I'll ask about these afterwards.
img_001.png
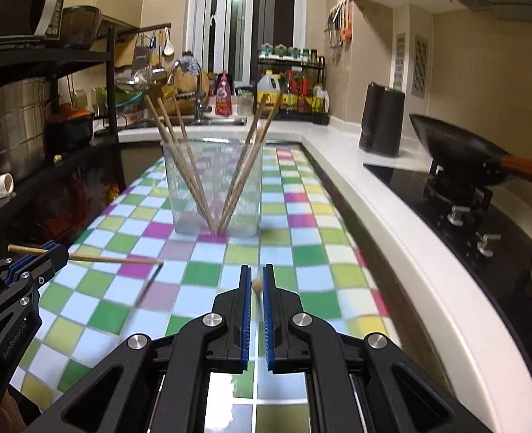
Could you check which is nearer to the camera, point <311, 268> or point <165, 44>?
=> Point <311, 268>
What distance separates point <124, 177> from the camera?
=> 39 inches
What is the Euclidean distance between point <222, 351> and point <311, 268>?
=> 11 inches
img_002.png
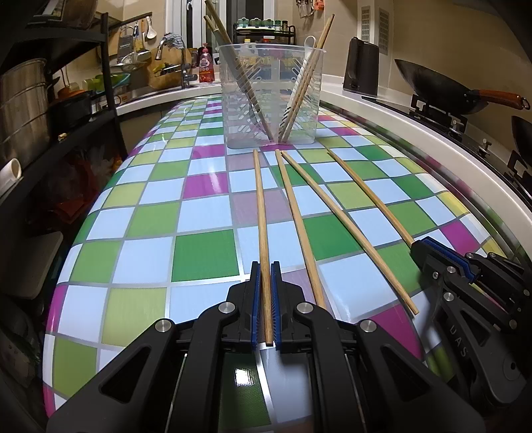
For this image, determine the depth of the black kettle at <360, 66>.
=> 23 inches
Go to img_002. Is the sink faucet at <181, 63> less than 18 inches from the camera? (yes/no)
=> No
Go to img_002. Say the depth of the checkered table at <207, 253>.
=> 6 inches
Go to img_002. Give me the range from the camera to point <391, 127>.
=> 14 inches
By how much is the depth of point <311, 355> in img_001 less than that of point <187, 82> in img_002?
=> 37 inches
